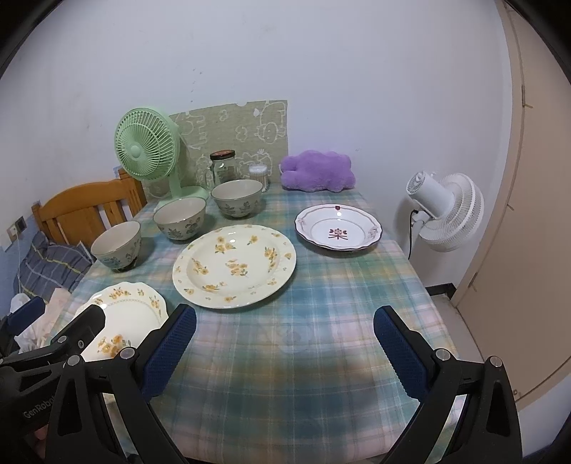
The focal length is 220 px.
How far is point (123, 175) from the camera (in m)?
0.614
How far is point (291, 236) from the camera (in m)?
0.449
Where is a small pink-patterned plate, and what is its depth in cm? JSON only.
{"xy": [342, 227], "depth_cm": 45.9}
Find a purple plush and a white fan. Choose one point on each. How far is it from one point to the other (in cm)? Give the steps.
Purple plush: pixel (310, 171), depth ≈ 61.1 cm
White fan: pixel (450, 213), depth ≈ 53.6 cm
Difference in the image plane ≈ 45.9 cm
Depth difference = 61.1 - 53.6 = 7.5 cm
Straight-line distance = sqrt(difference in the image plane^2 + depth difference^2) = sqrt(45.9^2 + 7.5^2) = 46.5 cm
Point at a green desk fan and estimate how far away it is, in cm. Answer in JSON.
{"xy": [147, 139], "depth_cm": 40.2}
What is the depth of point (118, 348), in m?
0.224
